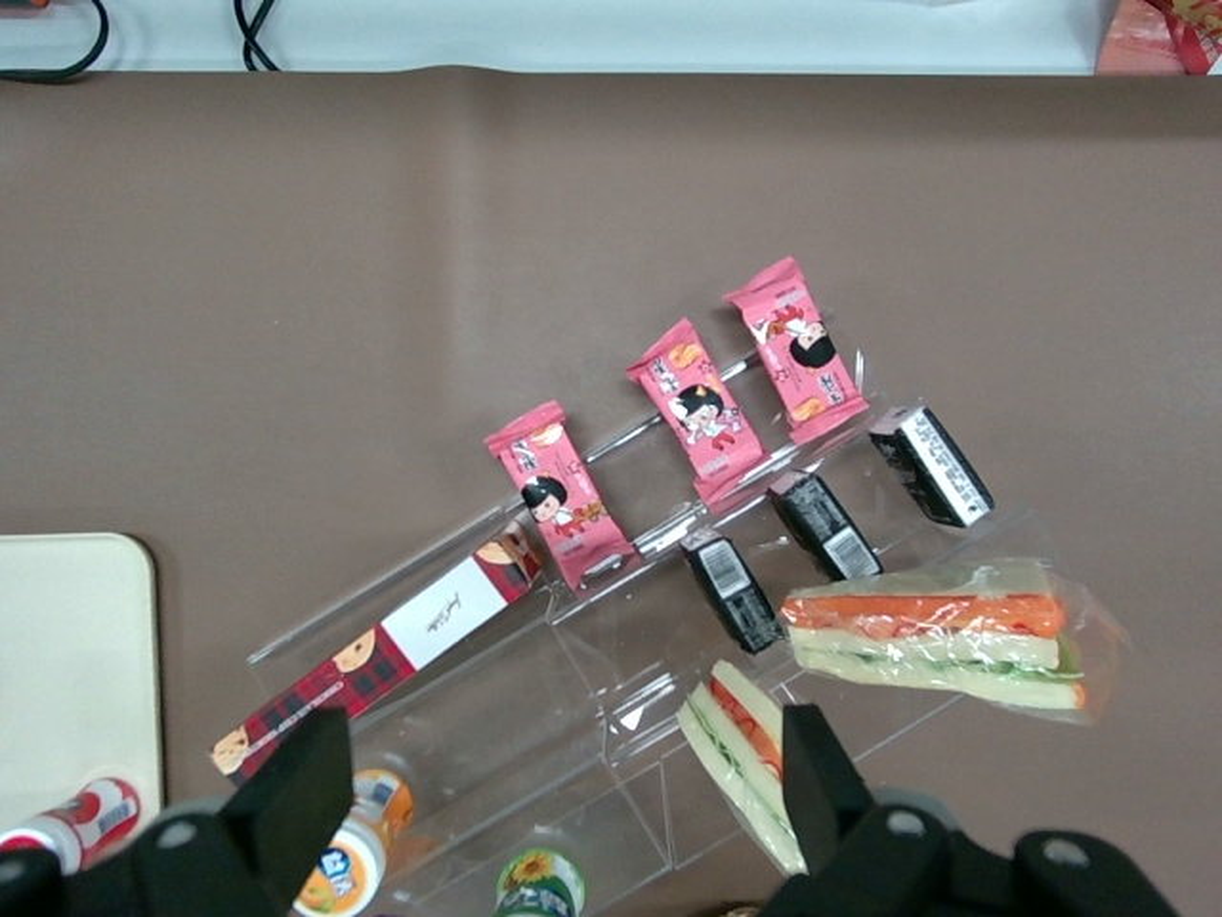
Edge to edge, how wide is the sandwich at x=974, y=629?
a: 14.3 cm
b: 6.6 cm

b

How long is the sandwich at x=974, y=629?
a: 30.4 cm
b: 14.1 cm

b

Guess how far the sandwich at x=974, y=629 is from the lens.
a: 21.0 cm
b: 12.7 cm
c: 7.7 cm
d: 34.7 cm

d

